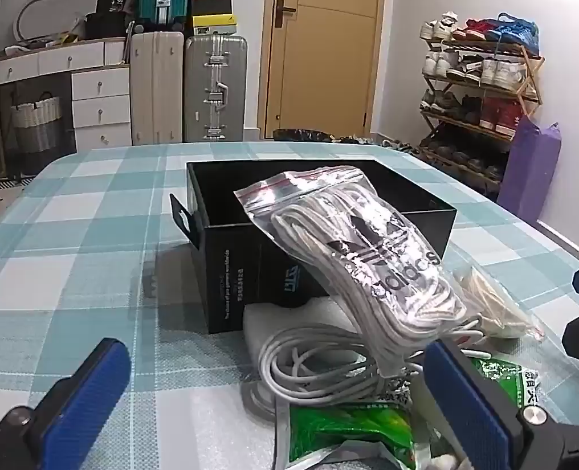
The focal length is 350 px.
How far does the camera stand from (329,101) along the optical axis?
2539 mm

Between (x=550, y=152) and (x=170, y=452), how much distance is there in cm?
165.9

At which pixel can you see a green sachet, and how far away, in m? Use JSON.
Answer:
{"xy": [349, 436], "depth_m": 0.134}

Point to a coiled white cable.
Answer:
[314,367]

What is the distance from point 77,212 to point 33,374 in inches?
8.94

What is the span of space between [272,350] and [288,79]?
8.166 feet

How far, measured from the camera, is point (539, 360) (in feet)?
0.646

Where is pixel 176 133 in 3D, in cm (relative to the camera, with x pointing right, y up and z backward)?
(-63.9, 58.1, -185.8)

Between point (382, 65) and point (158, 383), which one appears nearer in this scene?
point (158, 383)

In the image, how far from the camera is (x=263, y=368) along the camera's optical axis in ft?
0.522

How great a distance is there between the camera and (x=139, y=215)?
341 millimetres

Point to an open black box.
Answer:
(223, 225)

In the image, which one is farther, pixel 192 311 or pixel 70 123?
pixel 70 123

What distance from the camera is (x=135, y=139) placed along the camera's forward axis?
1.798 m

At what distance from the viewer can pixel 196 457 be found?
0.132 meters

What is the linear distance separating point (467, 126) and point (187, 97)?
1.482 meters

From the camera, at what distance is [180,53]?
1.640 metres

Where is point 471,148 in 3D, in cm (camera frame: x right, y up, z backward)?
(94.8, 45.0, -160.6)

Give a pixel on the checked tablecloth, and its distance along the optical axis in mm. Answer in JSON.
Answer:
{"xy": [52, 259], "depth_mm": 252}

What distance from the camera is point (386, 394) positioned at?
158mm

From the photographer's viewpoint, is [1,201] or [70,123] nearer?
[1,201]
